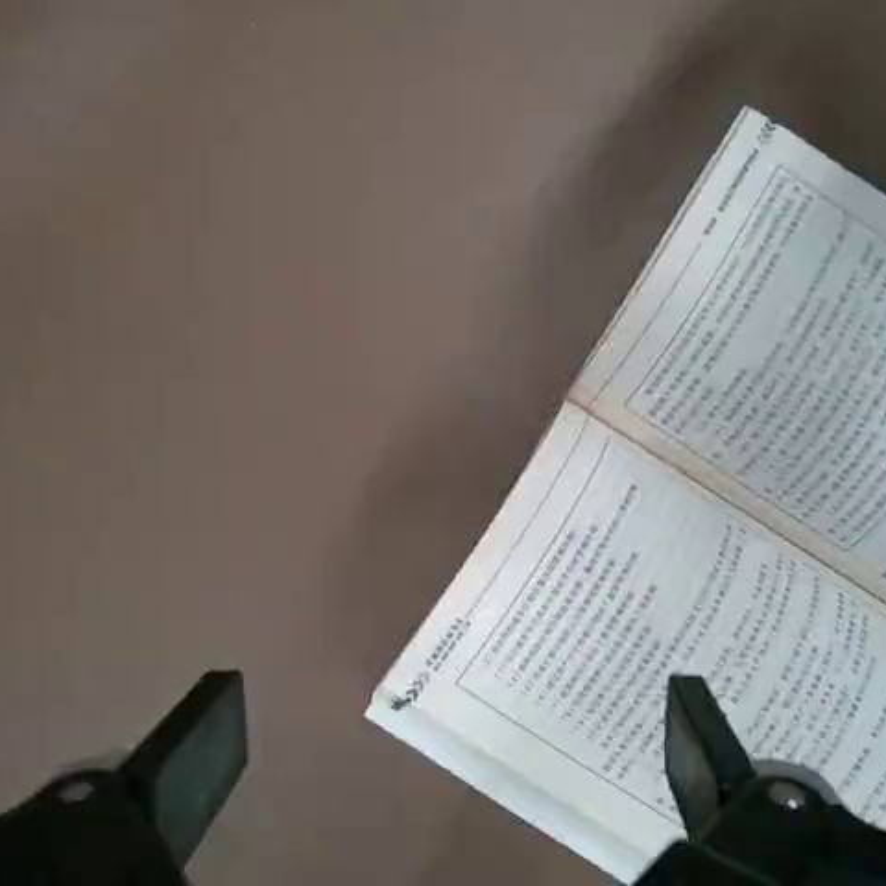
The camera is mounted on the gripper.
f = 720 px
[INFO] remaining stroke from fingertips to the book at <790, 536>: 16.3 cm
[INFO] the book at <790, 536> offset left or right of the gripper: Right: 13.5 cm
